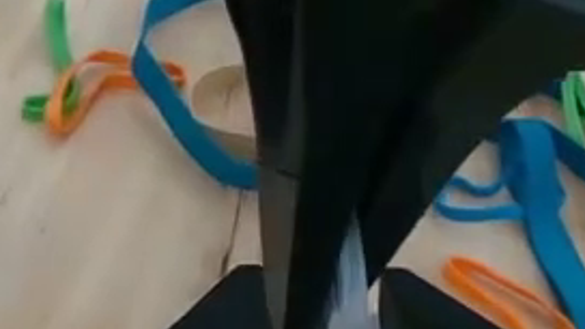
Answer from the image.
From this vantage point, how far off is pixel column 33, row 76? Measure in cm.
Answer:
It's roughly 30.1 cm from the lens.
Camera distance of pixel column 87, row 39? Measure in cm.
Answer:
Around 32.7 cm.
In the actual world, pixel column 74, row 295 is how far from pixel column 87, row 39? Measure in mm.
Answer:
Around 143 mm, point to point.
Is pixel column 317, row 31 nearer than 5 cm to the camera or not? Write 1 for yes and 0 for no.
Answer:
0
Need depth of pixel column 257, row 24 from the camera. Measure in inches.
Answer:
About 5.4 in from the camera.
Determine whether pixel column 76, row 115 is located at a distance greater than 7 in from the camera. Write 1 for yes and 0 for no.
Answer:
1
